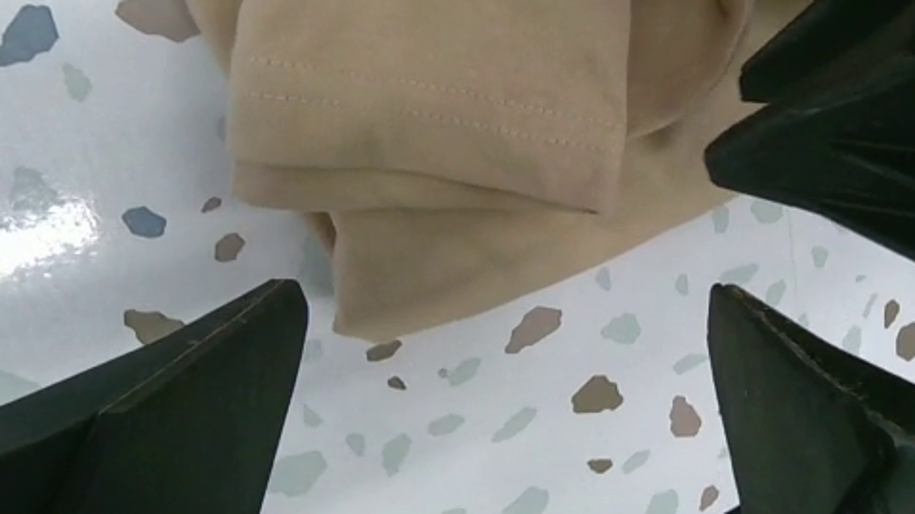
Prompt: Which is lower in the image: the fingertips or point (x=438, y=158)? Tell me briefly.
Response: In the image, the fingertips appear lower than point (x=438, y=158).

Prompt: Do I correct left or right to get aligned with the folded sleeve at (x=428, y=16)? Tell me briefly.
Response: Hmm, left.

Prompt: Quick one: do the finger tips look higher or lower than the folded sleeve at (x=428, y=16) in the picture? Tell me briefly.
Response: The finger tips are lower in the picture.

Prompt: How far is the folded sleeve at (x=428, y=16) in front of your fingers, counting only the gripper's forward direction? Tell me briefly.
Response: Looks like 5.8 centimeters.

